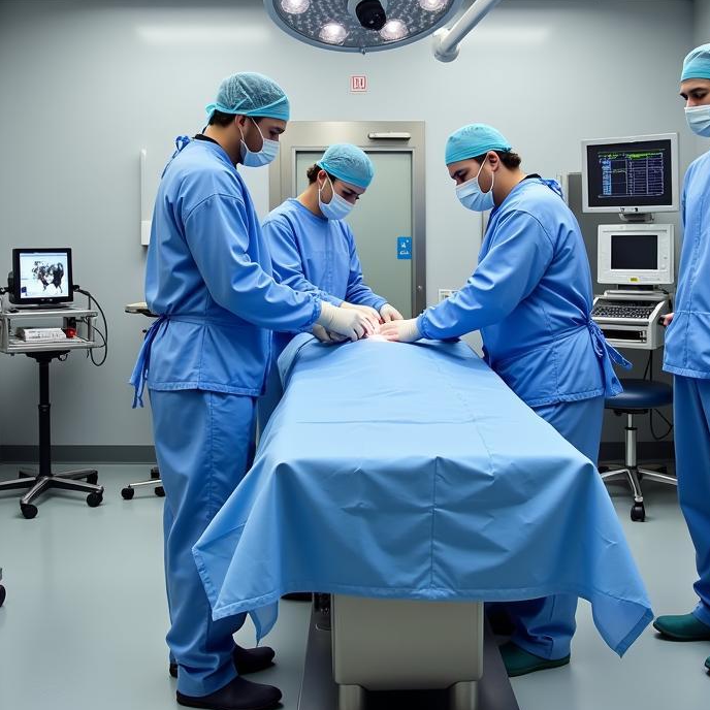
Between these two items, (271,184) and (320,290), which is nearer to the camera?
(320,290)

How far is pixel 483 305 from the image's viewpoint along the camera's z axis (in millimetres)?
2359

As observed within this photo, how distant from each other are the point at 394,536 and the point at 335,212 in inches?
72.8

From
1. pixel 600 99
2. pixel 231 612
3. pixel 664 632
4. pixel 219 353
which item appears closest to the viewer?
pixel 231 612

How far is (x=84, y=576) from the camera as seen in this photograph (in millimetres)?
3502

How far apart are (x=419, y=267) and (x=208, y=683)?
3212 millimetres

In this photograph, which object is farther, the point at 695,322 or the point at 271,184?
the point at 271,184

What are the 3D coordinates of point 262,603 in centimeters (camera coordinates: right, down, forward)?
(-15, 40, 144)

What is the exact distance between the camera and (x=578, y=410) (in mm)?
2465

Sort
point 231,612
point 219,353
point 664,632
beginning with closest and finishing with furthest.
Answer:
point 231,612 < point 219,353 < point 664,632

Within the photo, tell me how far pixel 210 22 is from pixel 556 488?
4.37 m

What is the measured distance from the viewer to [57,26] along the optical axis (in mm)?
5094

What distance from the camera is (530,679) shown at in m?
2.56

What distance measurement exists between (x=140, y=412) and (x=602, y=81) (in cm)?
345

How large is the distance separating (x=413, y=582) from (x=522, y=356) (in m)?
1.15

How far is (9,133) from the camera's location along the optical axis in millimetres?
5165

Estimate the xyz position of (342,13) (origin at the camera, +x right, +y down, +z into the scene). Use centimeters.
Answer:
(-3, -67, 166)

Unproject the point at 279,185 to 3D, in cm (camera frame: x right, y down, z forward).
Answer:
(-46, -102, 515)

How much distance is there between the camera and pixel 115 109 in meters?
5.13

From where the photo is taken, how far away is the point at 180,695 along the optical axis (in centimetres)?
245

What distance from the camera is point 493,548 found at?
1.48 m

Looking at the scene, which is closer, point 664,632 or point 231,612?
point 231,612

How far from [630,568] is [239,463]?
1155 mm
